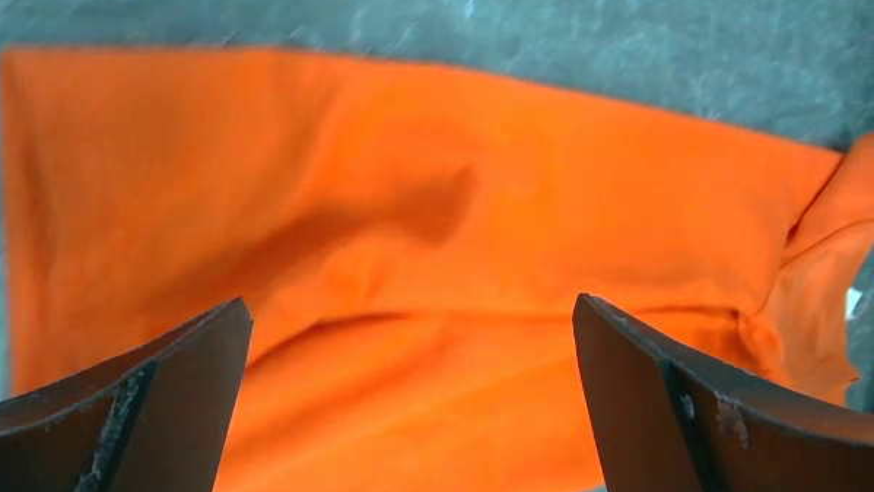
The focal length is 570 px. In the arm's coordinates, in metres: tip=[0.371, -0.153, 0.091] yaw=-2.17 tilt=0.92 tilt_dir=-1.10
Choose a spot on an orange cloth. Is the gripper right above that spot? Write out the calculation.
Orange cloth: at (409, 221)
Where the gripper would land: (323, 280)
Offset right in the picture: about 0.039 m
Offset up in the picture: about 0.018 m
Picture right, in the arm's axes = (cos(yaw), sin(yaw)) = (cos(-2.17), sin(-2.17)) = (-0.564, -0.826)
Picture up, in the arm's axes = (-sin(yaw), cos(yaw)) = (0.826, -0.564)
Move = offset right * picture right + offset up * picture up = 0.039 * (-0.564, -0.826) + 0.018 * (0.826, -0.564) = (-0.007, -0.042) m
New position = tip + move = (0.371, -0.153) + (-0.007, -0.042) = (0.364, -0.195) m
Length of the move = sqrt((-0.007)^2 + (-0.042)^2) = 0.043 m
Lined up (within 0.02 m)? 0.043 >= 0.02, so no
